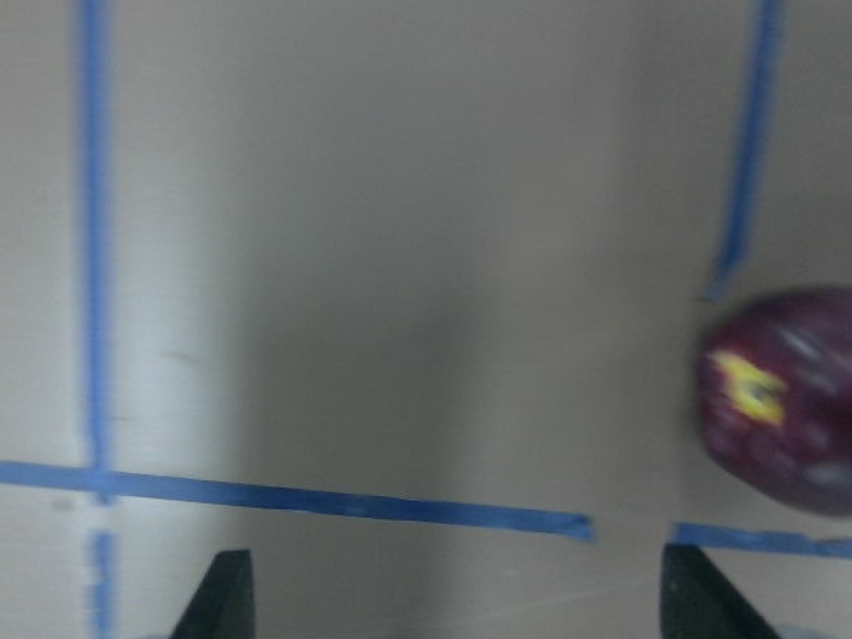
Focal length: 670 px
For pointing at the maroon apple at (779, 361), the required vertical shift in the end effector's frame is up.
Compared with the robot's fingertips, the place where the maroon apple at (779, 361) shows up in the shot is higher.
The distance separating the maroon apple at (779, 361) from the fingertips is 177 millimetres.
